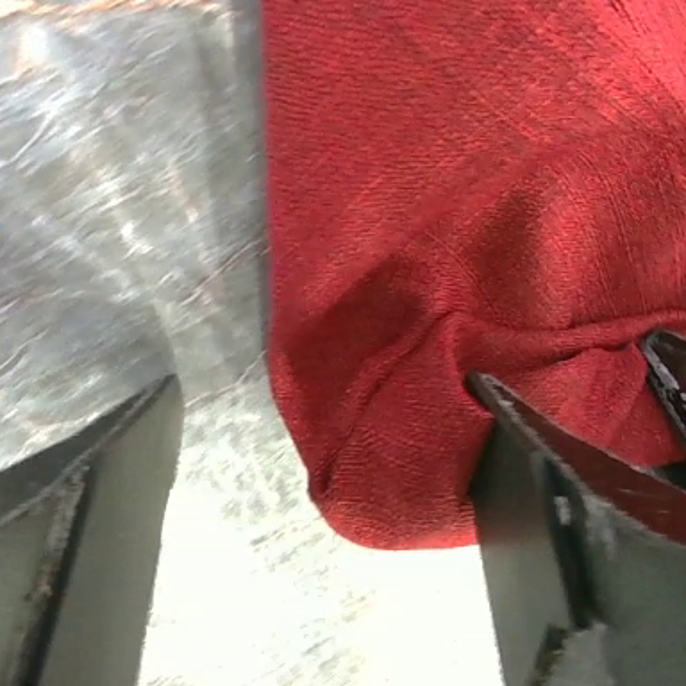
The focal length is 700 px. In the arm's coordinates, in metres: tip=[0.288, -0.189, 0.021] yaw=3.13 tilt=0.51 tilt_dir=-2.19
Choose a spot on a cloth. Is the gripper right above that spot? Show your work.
Cloth: pixel (577, 108)
Spot straight below the gripper: (320, 393)
Offset right in the picture ≈ 0.058 m
Offset up in the picture ≈ 0.056 m
Picture right, in the arm's axes = (cos(yaw), sin(yaw)) = (cos(3.13), sin(3.13)) = (-1.000, 0.012)
Picture up, in the arm's axes = (-sin(yaw), cos(yaw)) = (-0.012, -1.000)
Move = offset right · picture right + offset up · picture up = 0.058 · (-1.000, 0.012) + 0.056 · (-0.012, -1.000) = (-0.059, -0.055) m
New position = tip + move = (0.288, -0.189) + (-0.059, -0.055) = (0.229, -0.244) m
Distance to move = √((-0.059)² + (-0.055)²) = 0.081 m
Lined up (within 0.02 m)? 0.081 ≥ 0.02, so no
